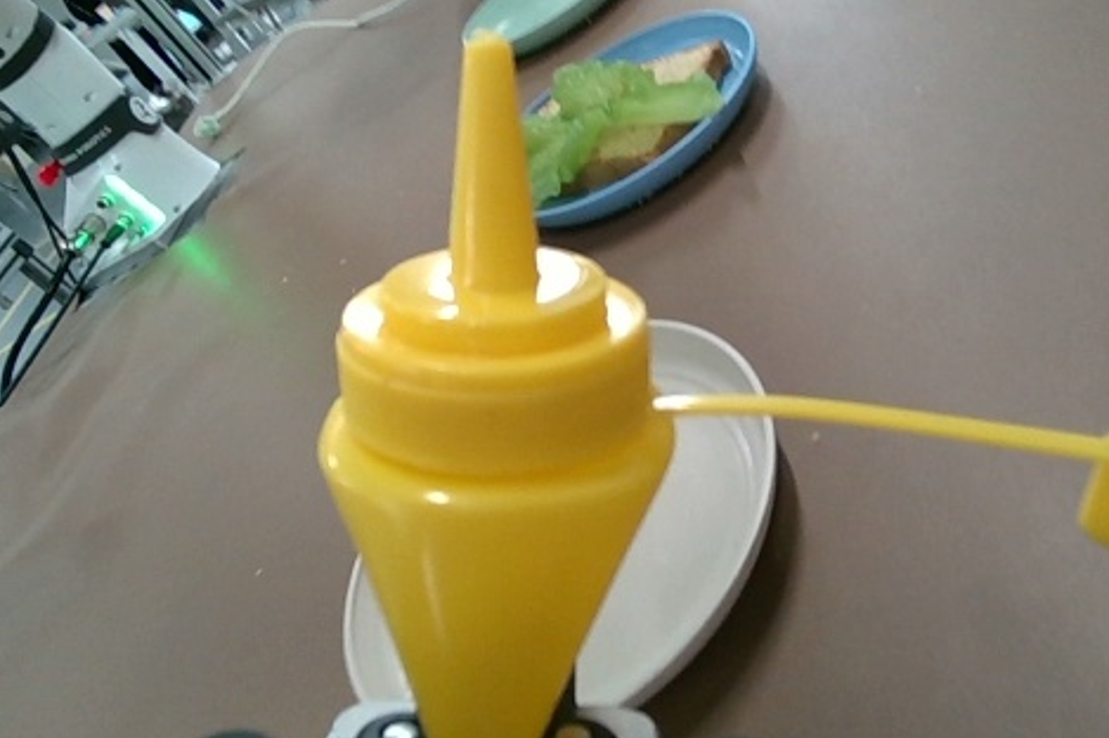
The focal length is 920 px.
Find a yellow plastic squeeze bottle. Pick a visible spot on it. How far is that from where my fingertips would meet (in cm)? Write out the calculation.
Where the fingertips would meet: pixel (515, 670), depth: about 16.4 cm
Yellow plastic squeeze bottle: pixel (493, 445), depth: about 9.8 cm
Ahead = object depth - fingertip depth = 9.8 - 16.4 = -6.6 cm
Right of the fingertips: about 0.2 cm
Down from the fingertips: about -4.8 cm
Distance = sqrt(ahead^2 + right^2 + down^2) = sqrt((-6.6)^2 + 0.2^2 + (-4.8)^2) = 8.2 cm
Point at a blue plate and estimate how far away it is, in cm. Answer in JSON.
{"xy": [698, 27], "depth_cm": 61.2}
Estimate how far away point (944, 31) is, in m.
0.485
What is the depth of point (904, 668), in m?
0.265
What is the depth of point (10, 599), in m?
0.629
